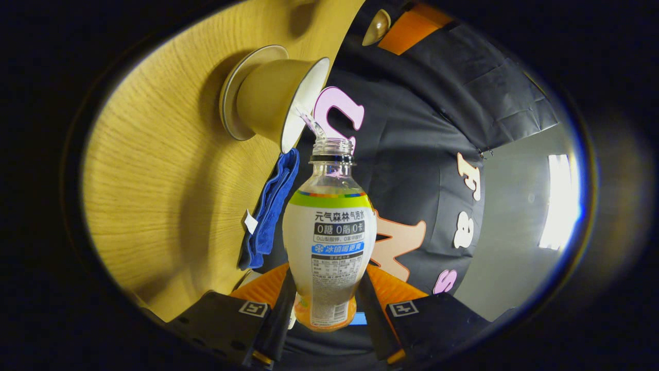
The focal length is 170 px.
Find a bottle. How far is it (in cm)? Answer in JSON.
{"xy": [330, 230], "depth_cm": 8.4}
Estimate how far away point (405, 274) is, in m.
0.68
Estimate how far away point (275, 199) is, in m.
0.38
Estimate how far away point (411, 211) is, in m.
0.74
